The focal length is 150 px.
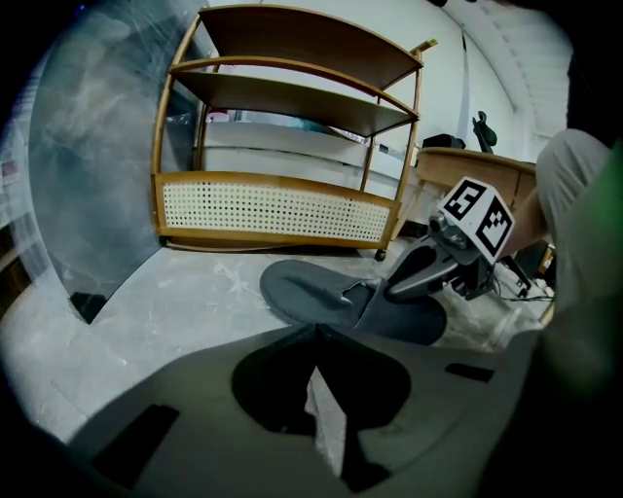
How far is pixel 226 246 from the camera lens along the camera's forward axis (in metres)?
0.344

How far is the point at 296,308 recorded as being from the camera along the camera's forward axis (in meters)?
0.205

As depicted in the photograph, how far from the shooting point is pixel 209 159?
17.43 inches

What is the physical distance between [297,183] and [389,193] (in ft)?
1.900

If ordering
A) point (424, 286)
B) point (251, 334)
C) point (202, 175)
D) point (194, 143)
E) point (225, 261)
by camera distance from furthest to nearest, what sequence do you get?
point (194, 143) > point (225, 261) > point (202, 175) > point (251, 334) > point (424, 286)

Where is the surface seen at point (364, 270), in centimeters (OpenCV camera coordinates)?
(14.3, 5.7, 39.0)

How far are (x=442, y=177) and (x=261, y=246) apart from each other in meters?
0.684

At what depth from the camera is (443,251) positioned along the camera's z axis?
0.155 metres

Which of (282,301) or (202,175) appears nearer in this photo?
(282,301)

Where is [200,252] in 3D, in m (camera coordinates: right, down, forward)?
(-0.295, 0.006, 0.329)

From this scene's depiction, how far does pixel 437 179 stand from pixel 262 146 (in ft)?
2.251

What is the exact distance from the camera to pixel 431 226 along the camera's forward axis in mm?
171

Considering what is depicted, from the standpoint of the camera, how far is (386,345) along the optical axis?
0.062 meters

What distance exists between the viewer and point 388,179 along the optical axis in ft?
2.042

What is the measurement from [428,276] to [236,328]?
0.891 ft

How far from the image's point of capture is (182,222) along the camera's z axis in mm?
274

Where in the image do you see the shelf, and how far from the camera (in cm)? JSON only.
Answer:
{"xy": [283, 210], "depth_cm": 31.9}

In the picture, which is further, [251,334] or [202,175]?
[202,175]
